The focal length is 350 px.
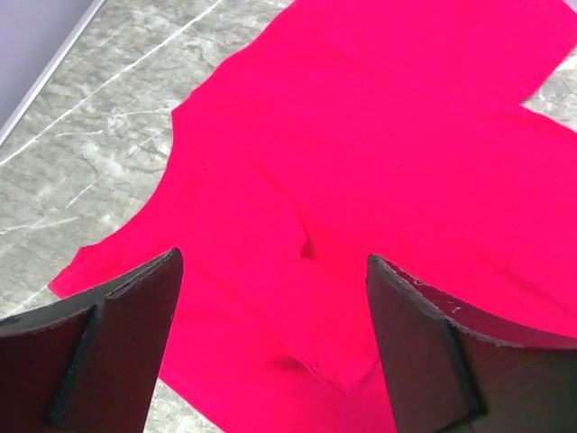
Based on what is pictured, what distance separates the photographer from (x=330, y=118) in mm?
293

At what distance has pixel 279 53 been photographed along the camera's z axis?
1.016ft

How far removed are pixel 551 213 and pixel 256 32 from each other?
286 mm

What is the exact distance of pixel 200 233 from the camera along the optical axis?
28.7cm

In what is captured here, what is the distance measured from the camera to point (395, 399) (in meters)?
0.110

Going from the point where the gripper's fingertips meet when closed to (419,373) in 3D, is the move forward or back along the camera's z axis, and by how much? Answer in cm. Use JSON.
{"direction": "back", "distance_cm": 5.9}

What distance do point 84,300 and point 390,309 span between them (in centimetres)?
9.0

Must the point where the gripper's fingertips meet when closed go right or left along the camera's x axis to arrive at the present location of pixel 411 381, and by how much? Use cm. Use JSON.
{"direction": "right", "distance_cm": 4.0}

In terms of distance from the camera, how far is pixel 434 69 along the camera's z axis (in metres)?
0.292

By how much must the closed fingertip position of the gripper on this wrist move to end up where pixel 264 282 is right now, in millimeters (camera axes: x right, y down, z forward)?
(-12, 32, 124)

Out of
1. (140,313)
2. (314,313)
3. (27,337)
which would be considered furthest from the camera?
(314,313)

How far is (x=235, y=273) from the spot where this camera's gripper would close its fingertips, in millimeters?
135

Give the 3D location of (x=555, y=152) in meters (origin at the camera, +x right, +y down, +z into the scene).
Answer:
(0.207, -0.051, 0.269)

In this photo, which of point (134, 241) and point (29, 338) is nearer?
point (29, 338)

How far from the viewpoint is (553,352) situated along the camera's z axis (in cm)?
4.4

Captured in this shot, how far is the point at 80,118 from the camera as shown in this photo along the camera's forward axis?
1.055 ft

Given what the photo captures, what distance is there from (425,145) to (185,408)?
0.904ft

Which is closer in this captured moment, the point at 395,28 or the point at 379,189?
the point at 379,189

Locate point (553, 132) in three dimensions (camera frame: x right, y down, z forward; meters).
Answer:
(0.207, -0.067, 0.272)

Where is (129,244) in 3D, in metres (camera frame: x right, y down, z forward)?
(-0.130, 0.021, 0.289)

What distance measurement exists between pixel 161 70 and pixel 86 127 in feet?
0.283

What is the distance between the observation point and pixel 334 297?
265 millimetres

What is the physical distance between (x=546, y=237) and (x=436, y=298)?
22.2 cm

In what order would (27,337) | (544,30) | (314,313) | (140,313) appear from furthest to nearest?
(544,30) > (314,313) > (140,313) > (27,337)

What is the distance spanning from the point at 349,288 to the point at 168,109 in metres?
0.219

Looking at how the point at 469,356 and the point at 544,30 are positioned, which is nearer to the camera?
the point at 469,356

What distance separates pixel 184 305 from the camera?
10.85 inches
